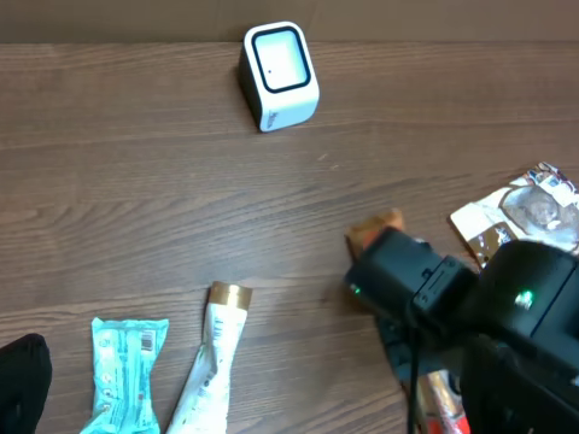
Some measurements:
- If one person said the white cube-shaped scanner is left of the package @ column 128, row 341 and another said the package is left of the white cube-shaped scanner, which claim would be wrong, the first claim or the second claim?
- the first claim
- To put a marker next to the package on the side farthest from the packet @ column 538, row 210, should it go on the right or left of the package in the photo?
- left
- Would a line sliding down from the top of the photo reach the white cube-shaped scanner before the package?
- yes
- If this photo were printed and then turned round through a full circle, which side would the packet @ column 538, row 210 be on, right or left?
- right
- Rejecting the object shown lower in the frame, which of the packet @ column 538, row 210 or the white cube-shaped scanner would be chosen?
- the white cube-shaped scanner
